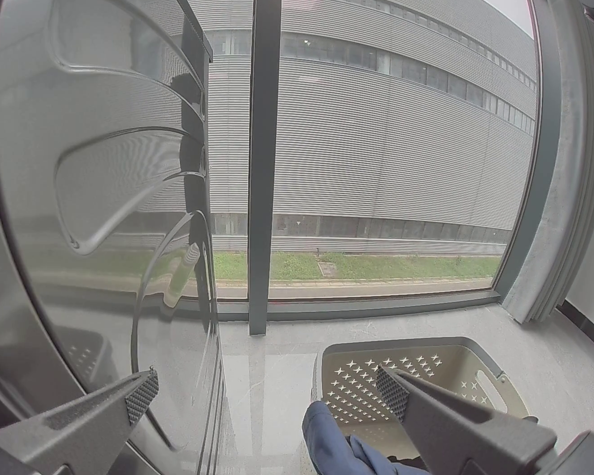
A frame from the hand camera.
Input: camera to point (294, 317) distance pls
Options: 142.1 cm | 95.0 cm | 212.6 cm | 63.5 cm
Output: 95.0 cm
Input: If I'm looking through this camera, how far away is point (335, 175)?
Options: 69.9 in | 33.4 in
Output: 33.4 in
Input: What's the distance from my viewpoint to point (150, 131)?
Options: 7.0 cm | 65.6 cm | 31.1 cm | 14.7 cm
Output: 14.7 cm
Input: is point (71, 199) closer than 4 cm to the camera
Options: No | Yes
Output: No
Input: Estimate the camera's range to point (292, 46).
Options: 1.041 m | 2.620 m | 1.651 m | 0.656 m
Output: 0.656 m
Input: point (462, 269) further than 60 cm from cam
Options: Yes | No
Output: Yes
